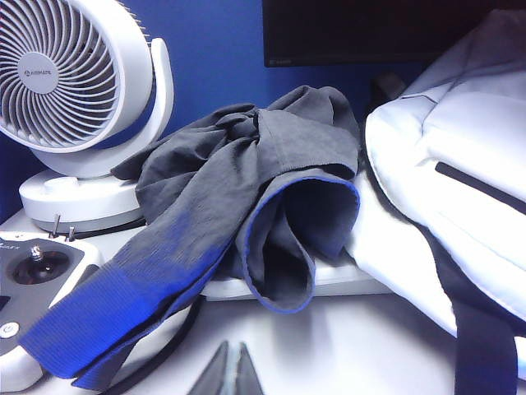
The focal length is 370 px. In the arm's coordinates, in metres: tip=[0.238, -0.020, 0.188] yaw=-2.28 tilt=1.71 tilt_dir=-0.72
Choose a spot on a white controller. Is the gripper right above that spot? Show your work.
White controller: pixel (25, 279)
Going straight down, the gripper lands: below the image
Gap right in the image: about -0.208 m
Gap up in the image: about 0.198 m
Image right, in the arm's axes = (cos(yaw), sin(yaw)) = (cos(-2.28), sin(-2.28)) = (-0.651, -0.759)
Image up, in the arm's axes = (-sin(yaw), cos(yaw)) = (0.759, -0.651)
Move = gap right * image right + gap up * image up = -0.208 * (-0.651, -0.759) + 0.198 * (0.759, -0.651) = (0.286, 0.029) m
New position = tip + move = (0.238, -0.020) + (0.286, 0.029) = (0.524, 0.009) m
Length of the move = sqrt(0.286^2 + 0.029^2) = 0.287 m
Lined up (within 0.02 m)? 0.287 >= 0.02, so no
